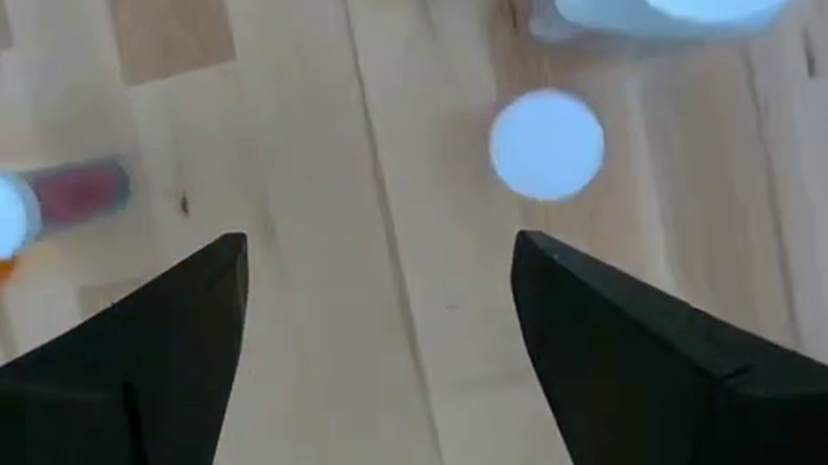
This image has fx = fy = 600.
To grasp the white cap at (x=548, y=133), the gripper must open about 0.026 m.
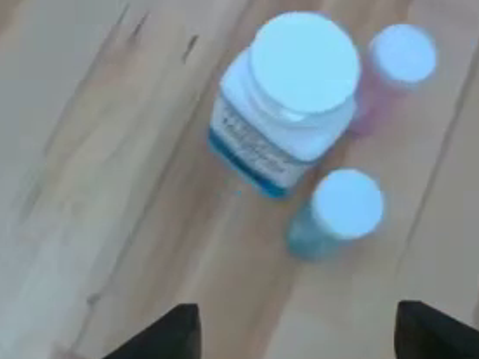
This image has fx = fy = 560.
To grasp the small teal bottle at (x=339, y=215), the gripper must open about 0.022 m.
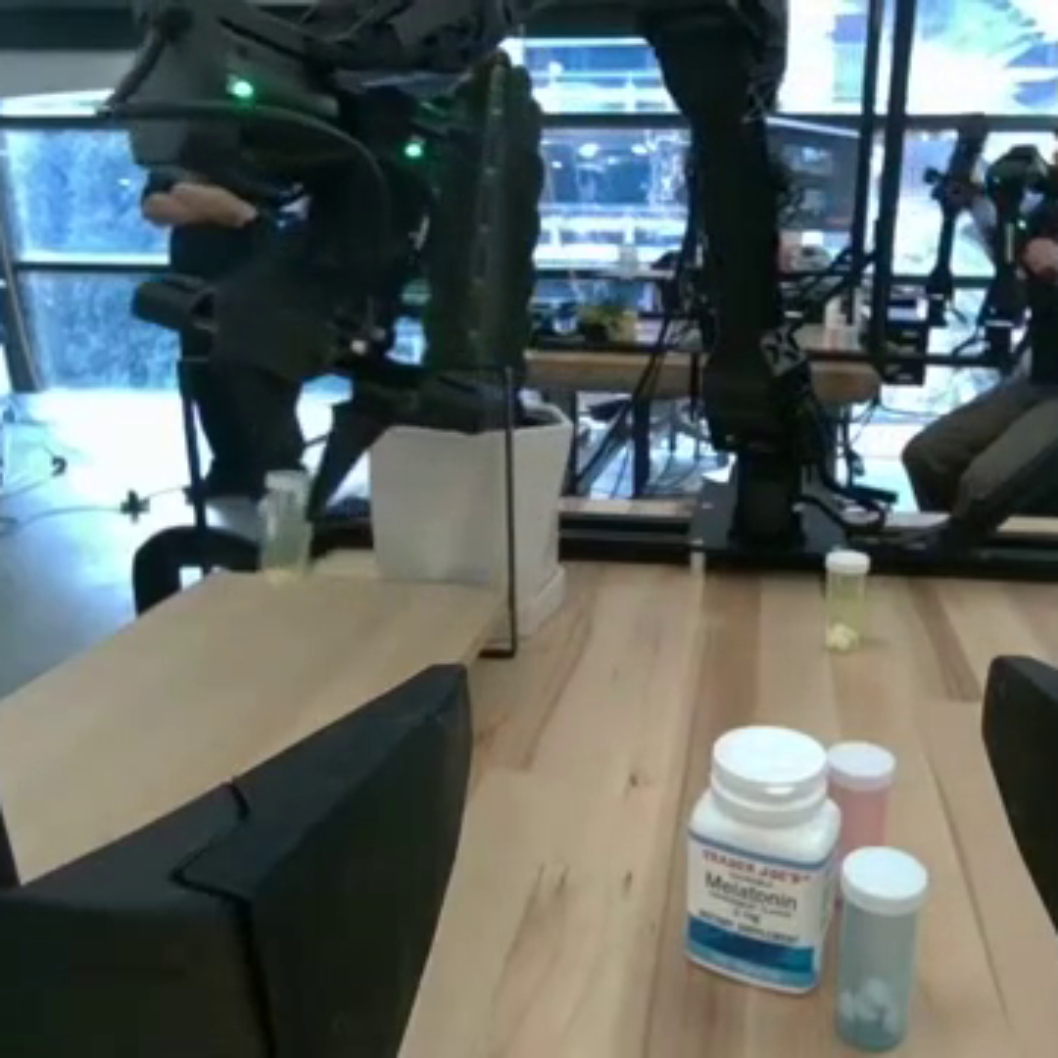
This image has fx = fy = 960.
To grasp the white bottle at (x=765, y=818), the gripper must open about 0.049 m.
